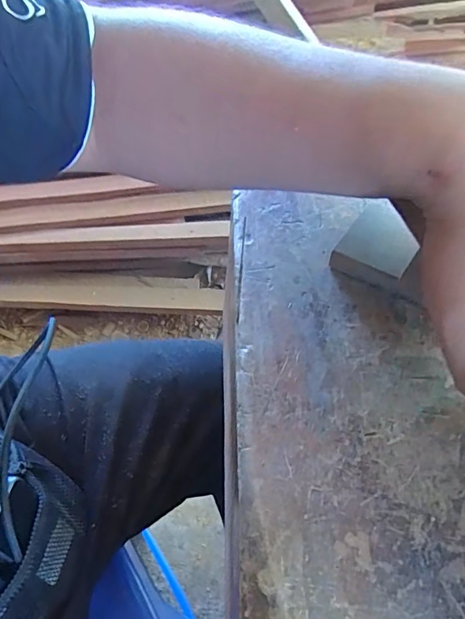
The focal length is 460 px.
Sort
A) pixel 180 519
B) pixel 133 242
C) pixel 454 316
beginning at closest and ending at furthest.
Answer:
pixel 454 316, pixel 180 519, pixel 133 242

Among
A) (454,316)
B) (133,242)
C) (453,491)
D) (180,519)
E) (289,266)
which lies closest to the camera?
(454,316)

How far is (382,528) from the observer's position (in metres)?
0.263

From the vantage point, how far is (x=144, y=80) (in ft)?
0.878

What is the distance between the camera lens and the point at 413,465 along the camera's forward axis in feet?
0.946

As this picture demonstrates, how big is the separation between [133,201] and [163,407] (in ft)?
3.029

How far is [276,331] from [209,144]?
141 millimetres

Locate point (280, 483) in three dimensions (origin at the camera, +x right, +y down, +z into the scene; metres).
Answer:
(0.029, 0.108, 0.277)

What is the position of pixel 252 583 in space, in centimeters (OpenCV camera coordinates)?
(1.2, 15.6, 24.5)

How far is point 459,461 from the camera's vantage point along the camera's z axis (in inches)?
11.49

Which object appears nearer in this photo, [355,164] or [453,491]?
[355,164]

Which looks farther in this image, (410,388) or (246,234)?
(246,234)

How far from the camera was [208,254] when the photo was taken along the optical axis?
1338mm

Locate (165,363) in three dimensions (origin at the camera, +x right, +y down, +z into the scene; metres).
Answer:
(-0.078, 0.063, 0.523)

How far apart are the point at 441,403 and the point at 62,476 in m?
0.316

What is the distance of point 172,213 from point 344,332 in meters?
1.062

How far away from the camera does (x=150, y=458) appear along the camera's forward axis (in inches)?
18.15

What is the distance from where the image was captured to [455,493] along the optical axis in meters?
0.279

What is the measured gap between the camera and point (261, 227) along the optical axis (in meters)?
0.424

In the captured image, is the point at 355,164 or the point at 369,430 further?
the point at 369,430

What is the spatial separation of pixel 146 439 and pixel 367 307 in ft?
0.836

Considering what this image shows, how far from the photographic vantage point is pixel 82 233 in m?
1.292

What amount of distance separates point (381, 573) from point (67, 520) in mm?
260
